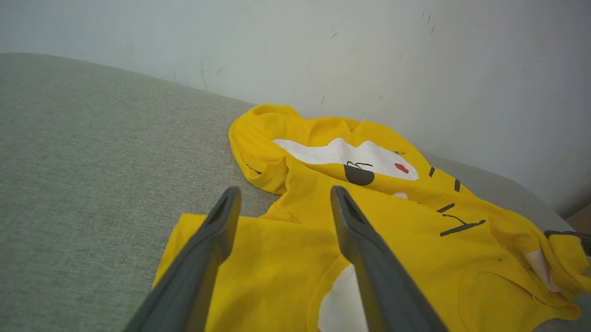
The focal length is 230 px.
As the crow flies, point (420, 34) to the pale wall at (323, 46) is 192 millimetres.
The camera depth at the pale wall at (323, 46) is 452 millimetres.
Point (420, 34) has a depth from the camera of 441 millimetres.
The depth offset of point (517, 18) relative to point (186, 263) is 358 millimetres.
